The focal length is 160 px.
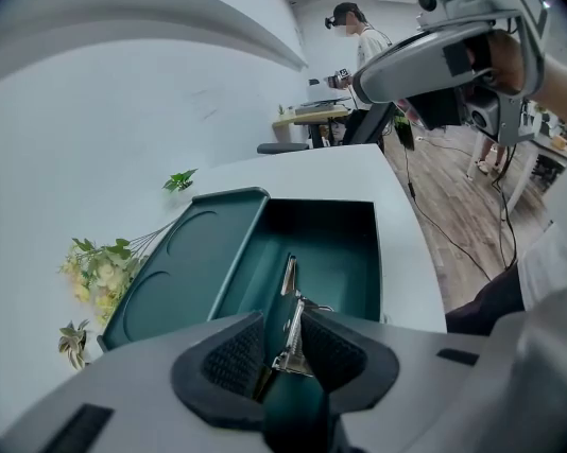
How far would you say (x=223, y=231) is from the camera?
7.01 inches

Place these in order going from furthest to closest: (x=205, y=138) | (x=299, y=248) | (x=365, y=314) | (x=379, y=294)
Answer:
(x=205, y=138)
(x=299, y=248)
(x=365, y=314)
(x=379, y=294)

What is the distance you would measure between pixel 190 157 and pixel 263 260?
53.4cm

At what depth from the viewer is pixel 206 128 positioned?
0.571 meters

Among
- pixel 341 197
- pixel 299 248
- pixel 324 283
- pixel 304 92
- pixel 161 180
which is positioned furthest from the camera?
pixel 304 92

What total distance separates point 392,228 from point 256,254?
18.7 centimetres

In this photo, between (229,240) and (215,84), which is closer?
(229,240)

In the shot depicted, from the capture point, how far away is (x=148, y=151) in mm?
357

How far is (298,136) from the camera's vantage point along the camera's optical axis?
1.846 meters

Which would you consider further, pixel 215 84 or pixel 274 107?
pixel 274 107

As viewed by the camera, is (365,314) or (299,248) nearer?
(365,314)

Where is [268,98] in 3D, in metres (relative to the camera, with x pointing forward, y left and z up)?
(1.113, 0.120, 1.061)

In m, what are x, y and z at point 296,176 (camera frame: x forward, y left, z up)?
(0.365, -0.031, 0.117)

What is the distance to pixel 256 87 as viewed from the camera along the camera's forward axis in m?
0.934

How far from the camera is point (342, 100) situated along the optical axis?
1614mm

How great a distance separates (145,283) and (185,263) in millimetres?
62

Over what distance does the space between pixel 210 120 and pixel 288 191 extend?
57.3 centimetres

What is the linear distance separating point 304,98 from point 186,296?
3.006m

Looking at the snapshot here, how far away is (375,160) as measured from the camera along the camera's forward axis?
1.092ft

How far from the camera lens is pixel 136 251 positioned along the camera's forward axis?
270 millimetres

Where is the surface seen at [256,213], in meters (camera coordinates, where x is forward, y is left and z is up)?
(0.185, 0.032, 0.015)

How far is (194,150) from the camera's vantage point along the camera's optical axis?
1.729ft

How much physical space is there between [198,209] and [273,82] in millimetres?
1631
